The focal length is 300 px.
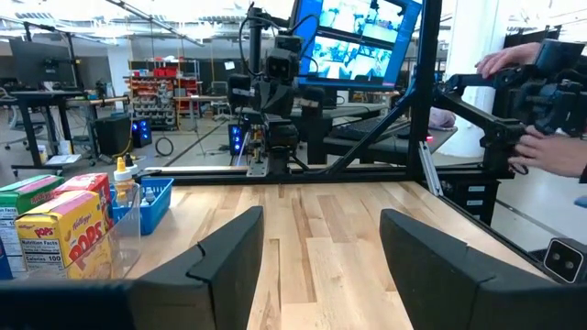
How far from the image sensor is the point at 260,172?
596 millimetres

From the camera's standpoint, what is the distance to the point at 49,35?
3496mm

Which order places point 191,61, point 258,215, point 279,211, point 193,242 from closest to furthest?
point 258,215
point 193,242
point 279,211
point 191,61

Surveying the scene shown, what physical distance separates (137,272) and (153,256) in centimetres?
2.8

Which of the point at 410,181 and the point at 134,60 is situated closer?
the point at 410,181

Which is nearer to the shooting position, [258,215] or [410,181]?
[258,215]

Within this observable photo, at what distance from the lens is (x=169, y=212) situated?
450mm

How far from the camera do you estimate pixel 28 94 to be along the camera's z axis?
2.689m

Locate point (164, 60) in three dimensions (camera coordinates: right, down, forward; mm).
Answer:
(-1629, -1336, 3648)

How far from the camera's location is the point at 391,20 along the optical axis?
695 millimetres

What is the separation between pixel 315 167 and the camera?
0.636 metres

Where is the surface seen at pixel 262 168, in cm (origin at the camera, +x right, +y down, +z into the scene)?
(-7.0, 0.0, 61.7)

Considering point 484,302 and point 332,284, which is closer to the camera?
point 484,302

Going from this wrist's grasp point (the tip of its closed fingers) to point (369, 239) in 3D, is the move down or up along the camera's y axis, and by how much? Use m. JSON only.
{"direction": "down", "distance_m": 0.075}

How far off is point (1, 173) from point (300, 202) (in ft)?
10.493

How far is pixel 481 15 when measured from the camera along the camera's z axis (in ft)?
8.076

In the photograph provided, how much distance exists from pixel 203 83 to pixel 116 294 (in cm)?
411.6

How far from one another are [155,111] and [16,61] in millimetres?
1331

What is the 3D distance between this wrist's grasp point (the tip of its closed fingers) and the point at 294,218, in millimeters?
331

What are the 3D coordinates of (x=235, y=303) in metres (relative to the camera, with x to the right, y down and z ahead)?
(-0.015, 0.034, 0.074)

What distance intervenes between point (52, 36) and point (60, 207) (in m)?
4.479

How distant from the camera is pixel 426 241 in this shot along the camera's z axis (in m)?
0.078

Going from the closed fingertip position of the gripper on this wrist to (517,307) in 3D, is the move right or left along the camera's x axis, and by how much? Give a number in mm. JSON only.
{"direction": "right", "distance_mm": 26}

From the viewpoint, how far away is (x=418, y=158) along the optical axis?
628 millimetres

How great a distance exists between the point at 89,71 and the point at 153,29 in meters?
0.964

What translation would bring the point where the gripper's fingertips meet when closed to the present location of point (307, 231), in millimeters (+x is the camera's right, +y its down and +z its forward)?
(5, 67, 296)

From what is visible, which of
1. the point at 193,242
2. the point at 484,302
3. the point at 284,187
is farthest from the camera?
the point at 284,187
